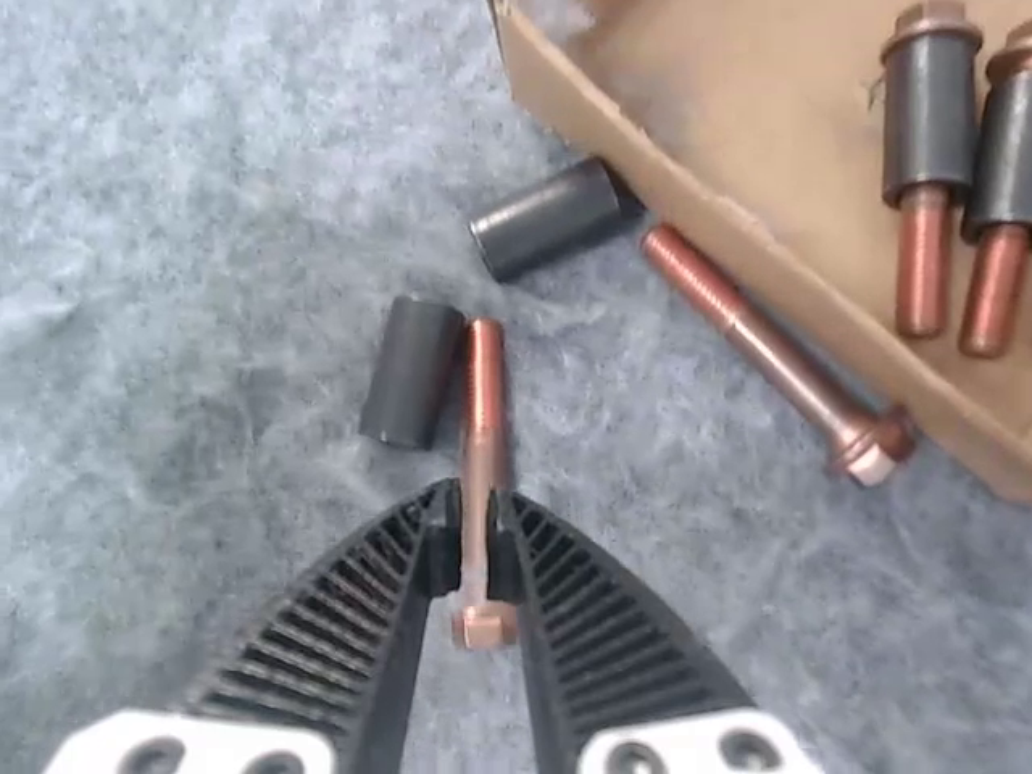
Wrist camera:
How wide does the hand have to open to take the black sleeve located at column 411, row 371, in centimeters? It's about 2.1 centimeters across.
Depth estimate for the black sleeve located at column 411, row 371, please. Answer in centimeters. Looks like 17.8 centimeters.
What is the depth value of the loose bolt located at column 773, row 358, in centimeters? 16.6 centimeters from the camera.
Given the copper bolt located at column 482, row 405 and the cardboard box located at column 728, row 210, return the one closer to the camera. Going with the cardboard box.
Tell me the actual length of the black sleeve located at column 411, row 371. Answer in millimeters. 37 millimeters.
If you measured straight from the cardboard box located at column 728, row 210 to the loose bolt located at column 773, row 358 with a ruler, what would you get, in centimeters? Roughly 3.7 centimeters in a straight line.
